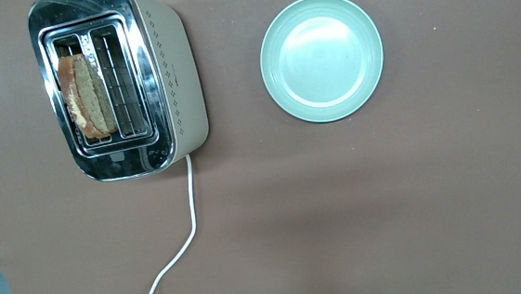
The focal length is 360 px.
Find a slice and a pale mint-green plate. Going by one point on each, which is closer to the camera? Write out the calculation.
Slice: pixel (83, 89), depth ≈ 43.3 cm
Pale mint-green plate: pixel (322, 52), depth ≈ 59.4 cm
Comparison: 43.3 < 59.4
Answer: slice
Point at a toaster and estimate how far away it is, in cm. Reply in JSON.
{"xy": [130, 38], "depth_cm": 44.3}
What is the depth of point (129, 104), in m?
0.477
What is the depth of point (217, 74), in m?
0.625
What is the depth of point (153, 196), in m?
0.693
